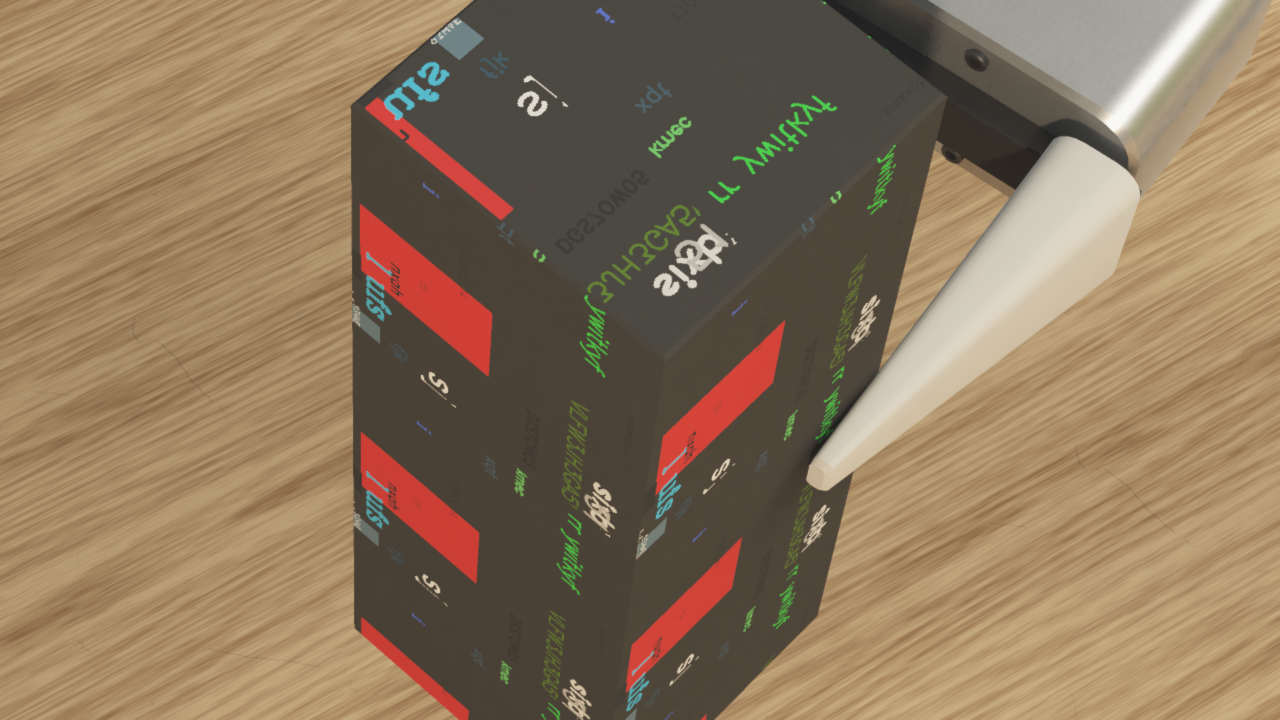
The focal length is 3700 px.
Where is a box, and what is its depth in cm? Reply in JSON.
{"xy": [617, 341], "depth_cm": 58.9}
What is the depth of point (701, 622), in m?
0.71
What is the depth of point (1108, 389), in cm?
110.2
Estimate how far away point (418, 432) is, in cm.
67.6
